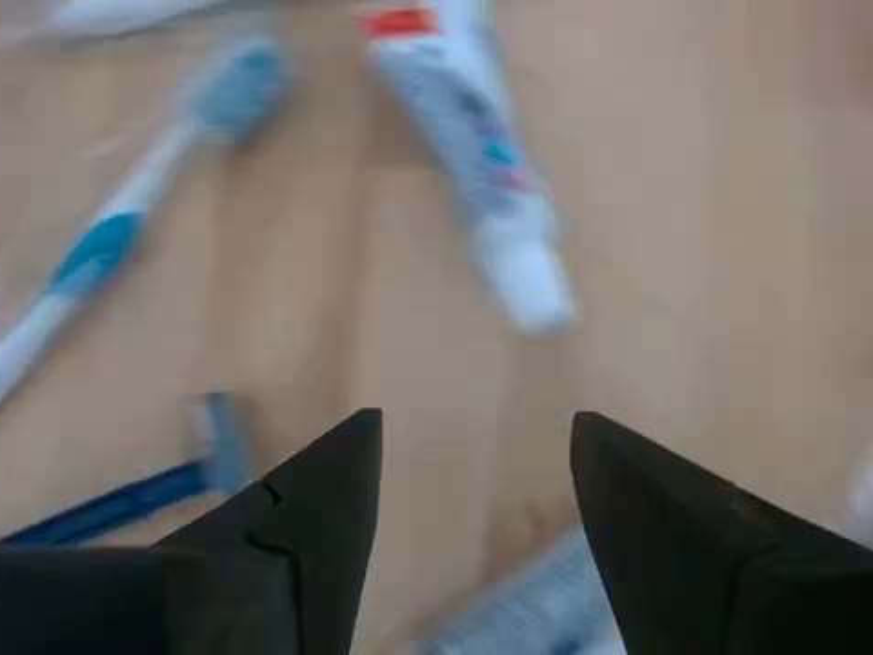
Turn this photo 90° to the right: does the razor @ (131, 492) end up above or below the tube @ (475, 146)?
above
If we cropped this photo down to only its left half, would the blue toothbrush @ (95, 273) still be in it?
yes
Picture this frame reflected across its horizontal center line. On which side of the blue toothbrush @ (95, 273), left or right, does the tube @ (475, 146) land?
right
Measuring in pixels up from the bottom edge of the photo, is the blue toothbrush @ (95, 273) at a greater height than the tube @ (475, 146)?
no
